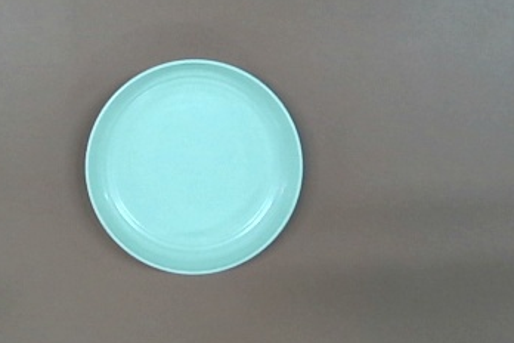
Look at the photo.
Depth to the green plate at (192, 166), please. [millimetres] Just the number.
544
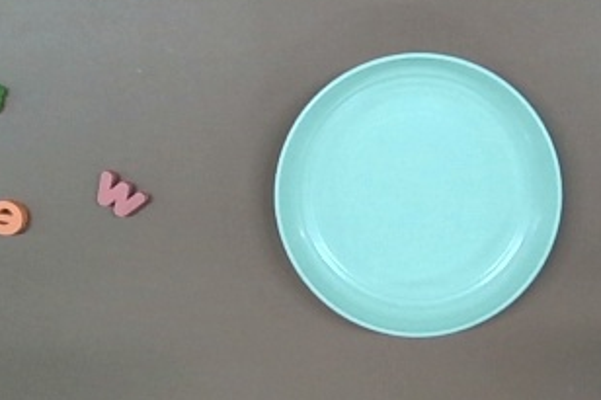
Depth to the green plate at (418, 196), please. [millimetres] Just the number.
544
